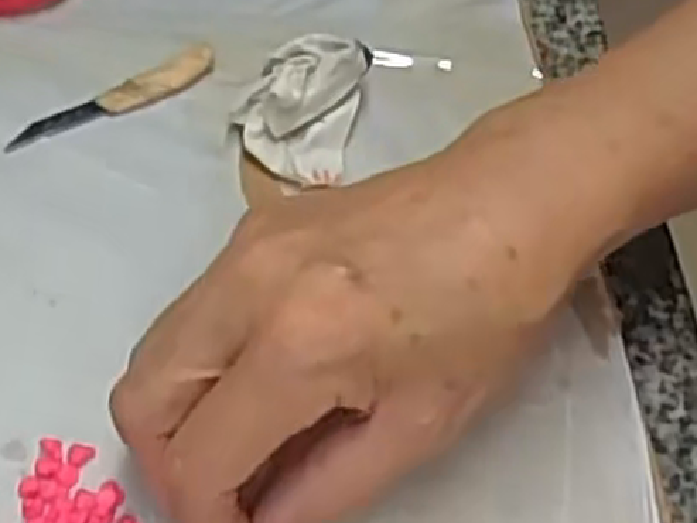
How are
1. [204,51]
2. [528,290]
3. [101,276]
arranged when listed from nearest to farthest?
[528,290], [101,276], [204,51]

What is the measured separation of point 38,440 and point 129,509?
3.5 centimetres

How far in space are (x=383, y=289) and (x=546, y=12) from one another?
0.259 metres

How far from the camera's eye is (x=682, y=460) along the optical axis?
1.140 ft

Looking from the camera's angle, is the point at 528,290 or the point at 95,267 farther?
the point at 95,267

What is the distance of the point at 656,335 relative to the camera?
37.5cm

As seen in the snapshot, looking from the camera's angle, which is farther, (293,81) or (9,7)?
(9,7)

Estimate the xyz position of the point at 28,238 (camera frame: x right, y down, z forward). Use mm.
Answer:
(-107, -8, 371)

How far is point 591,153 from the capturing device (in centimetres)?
29.9

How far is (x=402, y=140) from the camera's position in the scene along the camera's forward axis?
0.419 meters

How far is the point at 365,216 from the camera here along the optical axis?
290mm

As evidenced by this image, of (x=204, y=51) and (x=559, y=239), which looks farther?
(x=204, y=51)

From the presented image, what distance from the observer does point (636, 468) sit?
341mm

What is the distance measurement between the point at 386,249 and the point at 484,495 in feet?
0.284

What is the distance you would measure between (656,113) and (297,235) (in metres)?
0.109

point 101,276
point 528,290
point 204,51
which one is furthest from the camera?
point 204,51

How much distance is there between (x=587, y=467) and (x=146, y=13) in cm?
25.5

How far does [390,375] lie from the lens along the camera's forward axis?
0.276m

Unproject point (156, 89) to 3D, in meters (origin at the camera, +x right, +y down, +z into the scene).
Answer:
(-0.074, -0.066, 0.421)

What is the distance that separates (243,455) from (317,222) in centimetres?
6.1

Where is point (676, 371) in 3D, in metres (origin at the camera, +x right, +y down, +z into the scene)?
(0.104, 0.034, 0.367)

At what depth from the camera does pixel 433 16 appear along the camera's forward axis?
18.36 inches

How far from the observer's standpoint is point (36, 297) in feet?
1.171
